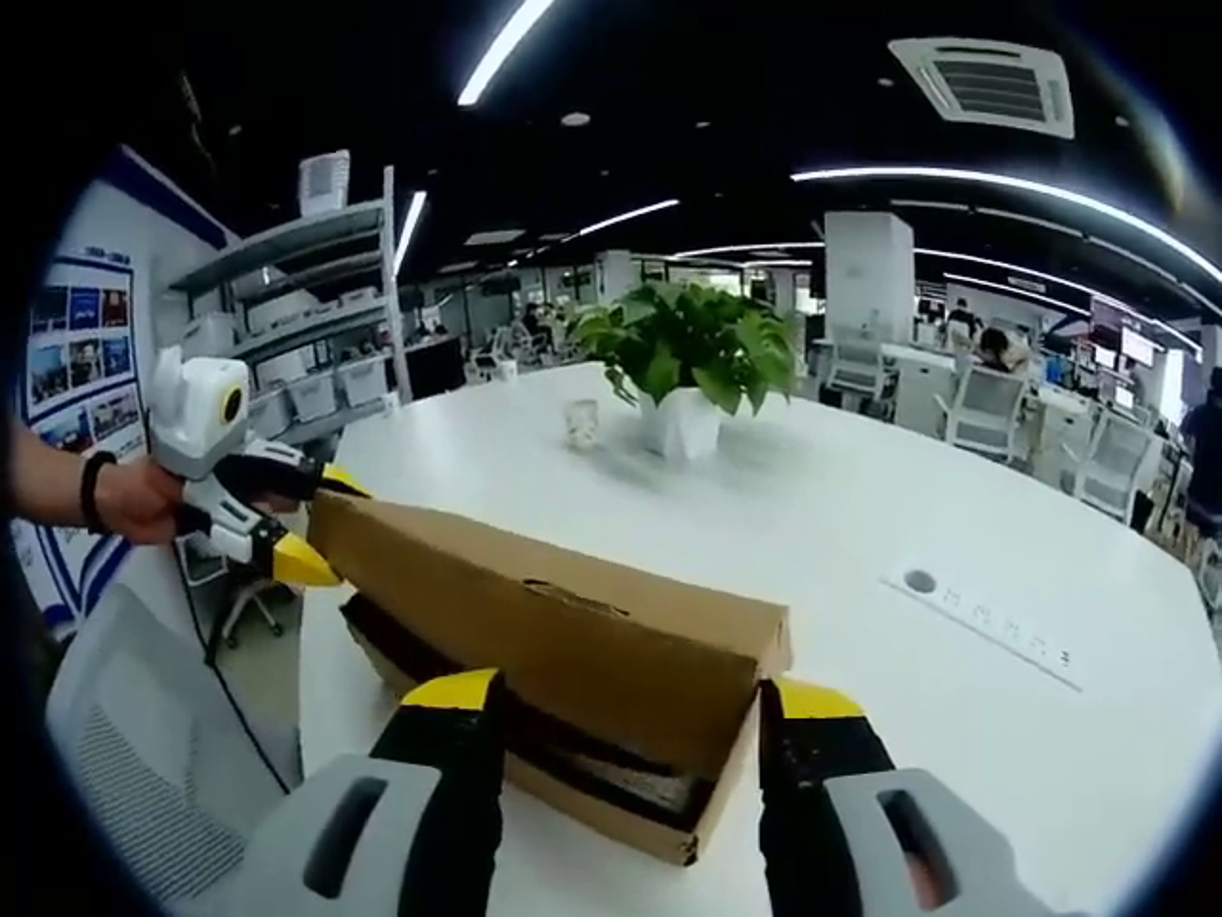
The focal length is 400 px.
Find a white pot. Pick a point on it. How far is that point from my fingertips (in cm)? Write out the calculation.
Where the fingertips would meet: pixel (664, 657), depth ≈ 12.8 cm
White pot: pixel (680, 428), depth ≈ 66.5 cm
Forward = object depth − fingertip depth = 66.5 − 12.8 = 53.7 cm
Right of the fingertips ≈ 7.1 cm
Down from the fingertips ≈ -16.2 cm
Distance = √(forward² + right² + down²) = √(53.7² + 7.1² + (-16.2)²) = 56.5 cm
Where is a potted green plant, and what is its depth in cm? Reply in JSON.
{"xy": [697, 352], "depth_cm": 58.3}
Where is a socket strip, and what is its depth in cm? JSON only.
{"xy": [961, 602], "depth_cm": 31.3}
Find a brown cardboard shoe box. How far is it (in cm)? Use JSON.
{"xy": [642, 663], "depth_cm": 10.4}
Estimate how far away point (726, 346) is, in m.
0.58
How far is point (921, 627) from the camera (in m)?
0.30
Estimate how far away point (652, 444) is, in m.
0.72
